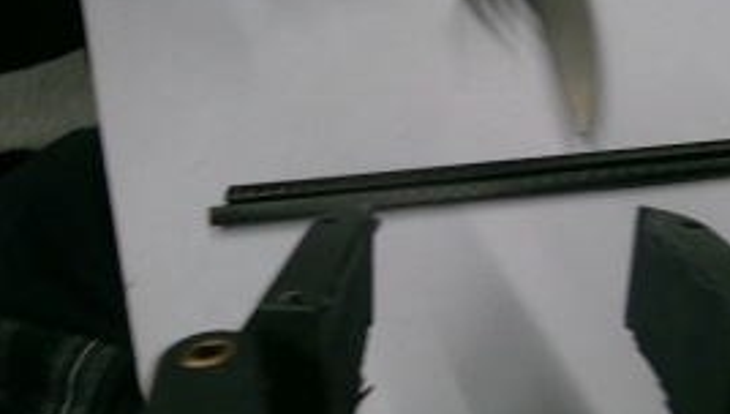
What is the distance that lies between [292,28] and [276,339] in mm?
187

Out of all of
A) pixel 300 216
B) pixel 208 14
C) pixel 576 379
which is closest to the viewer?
pixel 576 379

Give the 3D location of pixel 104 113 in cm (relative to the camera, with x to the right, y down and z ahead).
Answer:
(-9.9, -3.6, 24.3)

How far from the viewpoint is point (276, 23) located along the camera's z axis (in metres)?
0.243

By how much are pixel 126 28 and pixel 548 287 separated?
0.728ft

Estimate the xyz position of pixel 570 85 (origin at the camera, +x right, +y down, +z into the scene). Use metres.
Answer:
(0.061, -0.036, 0.170)

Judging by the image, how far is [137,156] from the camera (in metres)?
0.221

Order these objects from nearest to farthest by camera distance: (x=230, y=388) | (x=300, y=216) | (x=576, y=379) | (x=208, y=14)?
(x=230, y=388)
(x=576, y=379)
(x=300, y=216)
(x=208, y=14)

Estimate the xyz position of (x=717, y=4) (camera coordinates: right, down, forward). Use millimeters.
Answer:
(113, -66, 177)

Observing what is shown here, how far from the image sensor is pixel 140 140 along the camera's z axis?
0.740 ft

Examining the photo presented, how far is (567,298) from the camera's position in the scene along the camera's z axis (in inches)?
5.47

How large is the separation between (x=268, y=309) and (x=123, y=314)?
24.9 centimetres

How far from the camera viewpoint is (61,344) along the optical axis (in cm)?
29.0

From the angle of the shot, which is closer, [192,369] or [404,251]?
[192,369]

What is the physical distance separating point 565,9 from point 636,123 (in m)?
0.051

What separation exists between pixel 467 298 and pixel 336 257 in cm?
7.1

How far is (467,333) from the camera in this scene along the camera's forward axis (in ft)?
0.468

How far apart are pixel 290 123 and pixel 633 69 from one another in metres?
0.113

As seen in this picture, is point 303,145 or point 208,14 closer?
point 303,145

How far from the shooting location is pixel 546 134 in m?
0.169

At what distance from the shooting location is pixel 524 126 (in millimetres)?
174

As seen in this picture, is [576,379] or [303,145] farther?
[303,145]

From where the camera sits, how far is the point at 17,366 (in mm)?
291
